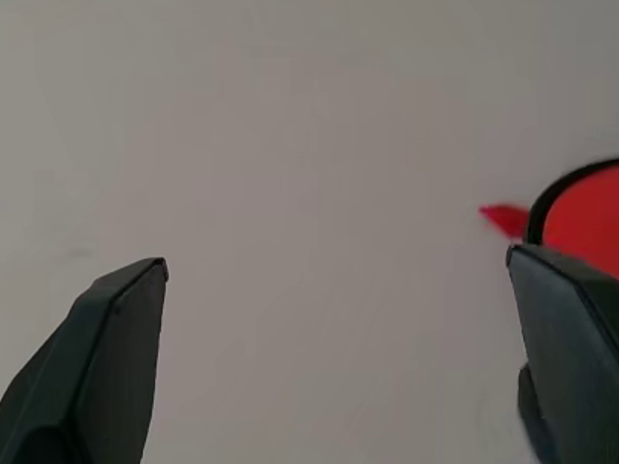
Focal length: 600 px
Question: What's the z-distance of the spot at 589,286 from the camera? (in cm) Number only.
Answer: 9.5

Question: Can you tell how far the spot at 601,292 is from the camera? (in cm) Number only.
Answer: 9.3

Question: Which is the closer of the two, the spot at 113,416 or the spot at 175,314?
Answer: spot at 113,416

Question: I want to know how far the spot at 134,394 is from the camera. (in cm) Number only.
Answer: 10.0

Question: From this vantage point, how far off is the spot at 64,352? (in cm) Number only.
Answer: 8.5

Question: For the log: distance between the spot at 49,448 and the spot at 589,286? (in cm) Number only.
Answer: 8.2

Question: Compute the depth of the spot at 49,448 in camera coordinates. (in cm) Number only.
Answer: 7.5

